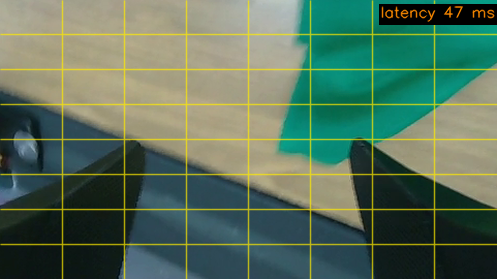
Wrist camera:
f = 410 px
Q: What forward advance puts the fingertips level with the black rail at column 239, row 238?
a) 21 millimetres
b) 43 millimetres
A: b
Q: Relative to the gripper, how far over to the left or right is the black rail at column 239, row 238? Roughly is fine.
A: Left 12 millimetres.
